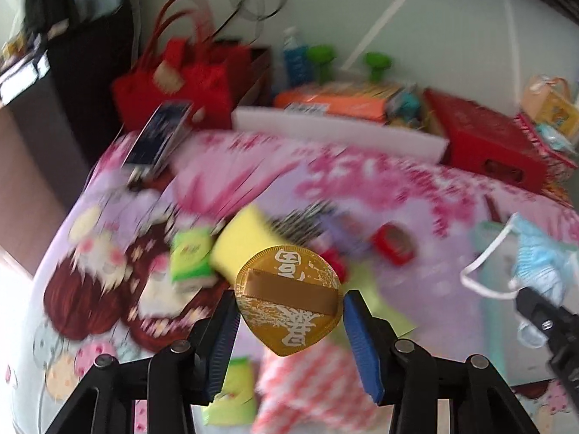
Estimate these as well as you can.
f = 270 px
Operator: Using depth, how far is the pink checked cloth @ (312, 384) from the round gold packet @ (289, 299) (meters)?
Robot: 0.116
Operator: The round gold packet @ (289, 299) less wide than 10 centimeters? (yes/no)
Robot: Yes
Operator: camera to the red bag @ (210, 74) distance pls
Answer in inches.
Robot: 16.3
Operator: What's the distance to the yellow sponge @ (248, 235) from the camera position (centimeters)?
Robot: 25.7
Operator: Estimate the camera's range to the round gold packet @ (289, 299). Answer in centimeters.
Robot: 11.4
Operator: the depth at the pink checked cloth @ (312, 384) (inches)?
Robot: 7.2
